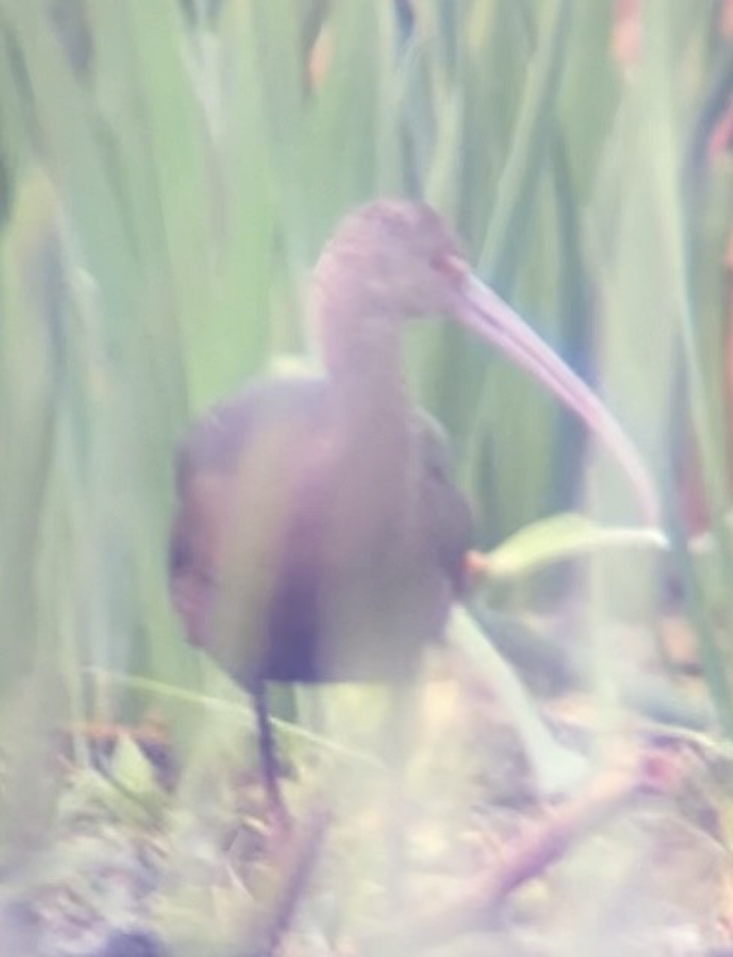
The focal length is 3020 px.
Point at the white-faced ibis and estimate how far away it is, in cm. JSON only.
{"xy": [347, 474], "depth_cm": 129.5}
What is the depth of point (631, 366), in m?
1.291
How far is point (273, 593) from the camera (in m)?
1.302
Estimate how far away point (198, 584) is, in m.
1.305
